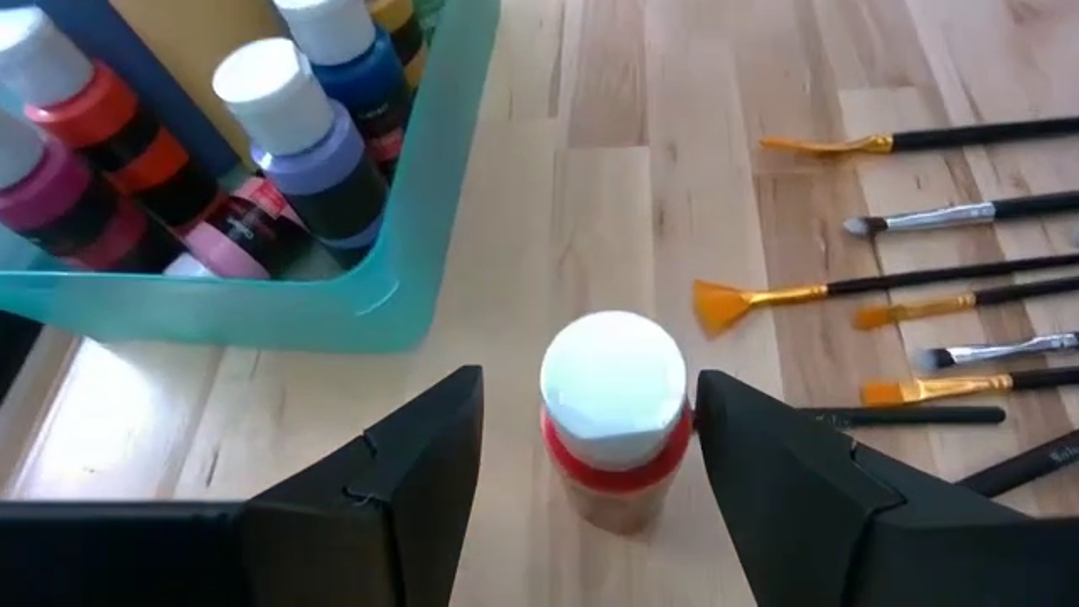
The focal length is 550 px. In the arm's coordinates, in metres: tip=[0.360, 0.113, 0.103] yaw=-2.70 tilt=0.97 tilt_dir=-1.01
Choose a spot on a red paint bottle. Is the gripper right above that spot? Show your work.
Red paint bottle: pixel (614, 420)
Spot straight below the gripper: (593, 403)
Error right in the image ~ 0.005 m
Error up in the image ~ -0.009 m
Image right, in the arm's axes = (cos(yaw), sin(yaw)) = (cos(-2.70), sin(-2.70)) = (-0.904, -0.427)
Image up, in the arm's axes = (-sin(yaw), cos(yaw)) = (0.427, -0.904)
Move = error right * image right + error up * image up = 0.005 * (-0.904, -0.427) + (-0.009) * (0.427, -0.904) = (-0.008, 0.006) m
Target = tip + move = (0.360, 0.113) + (-0.008, 0.006) = (0.352, 0.119) m
Distance to move = sqrt((-0.008)**2 + 0.006**2) = 0.010 m
Lined up (within 0.02 m)? 0.010 < 0.02, so yes
